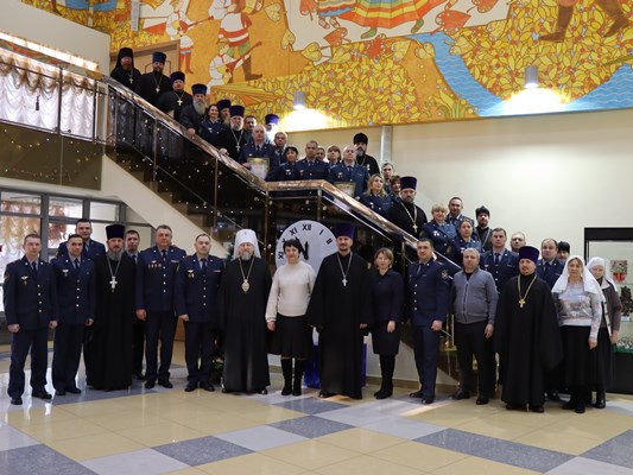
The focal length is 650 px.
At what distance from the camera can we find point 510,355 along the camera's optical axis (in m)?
6.13

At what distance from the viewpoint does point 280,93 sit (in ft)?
38.6

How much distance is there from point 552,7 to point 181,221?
6.04m

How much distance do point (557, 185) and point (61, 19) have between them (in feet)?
31.8

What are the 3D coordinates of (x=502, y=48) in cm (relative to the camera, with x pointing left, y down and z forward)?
(-275, -280, 966)

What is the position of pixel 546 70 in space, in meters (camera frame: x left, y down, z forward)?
(-3.27, -2.37, 9.30)

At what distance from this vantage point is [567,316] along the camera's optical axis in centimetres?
620

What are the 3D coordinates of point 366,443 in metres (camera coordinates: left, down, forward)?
(-0.36, 1.51, 4.78)

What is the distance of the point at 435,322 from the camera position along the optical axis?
20.6 ft

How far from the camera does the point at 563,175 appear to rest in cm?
942

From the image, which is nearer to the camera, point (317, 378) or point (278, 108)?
point (317, 378)

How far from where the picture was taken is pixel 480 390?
20.8 feet

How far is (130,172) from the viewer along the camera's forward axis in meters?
9.09

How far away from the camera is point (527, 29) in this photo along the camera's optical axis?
374 inches

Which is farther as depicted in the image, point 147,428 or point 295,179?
point 295,179

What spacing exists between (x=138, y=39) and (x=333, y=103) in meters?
5.08

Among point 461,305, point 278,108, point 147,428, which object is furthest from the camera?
point 278,108

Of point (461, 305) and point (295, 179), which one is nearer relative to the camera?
point (461, 305)

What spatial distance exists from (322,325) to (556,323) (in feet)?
7.18

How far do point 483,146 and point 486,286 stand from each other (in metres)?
4.27

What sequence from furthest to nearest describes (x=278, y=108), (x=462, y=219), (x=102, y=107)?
(x=278, y=108)
(x=102, y=107)
(x=462, y=219)

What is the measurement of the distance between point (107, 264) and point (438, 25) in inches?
255

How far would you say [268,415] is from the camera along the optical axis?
5.63 m
